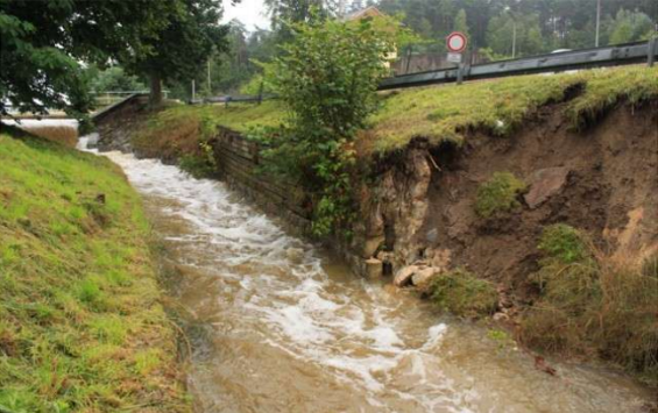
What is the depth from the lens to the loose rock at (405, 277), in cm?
649.2
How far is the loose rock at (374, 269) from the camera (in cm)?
703.1
